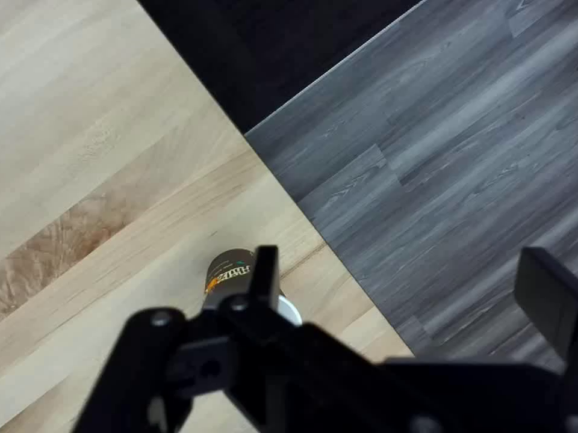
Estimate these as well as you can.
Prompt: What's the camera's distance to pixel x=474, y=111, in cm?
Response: 143.7 cm

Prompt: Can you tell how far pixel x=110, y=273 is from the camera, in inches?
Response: 17.0 in

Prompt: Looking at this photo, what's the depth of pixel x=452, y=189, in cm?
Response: 153.6 cm

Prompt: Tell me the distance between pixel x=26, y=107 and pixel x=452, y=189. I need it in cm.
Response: 141.0 cm

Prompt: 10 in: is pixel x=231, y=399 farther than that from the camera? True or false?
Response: false

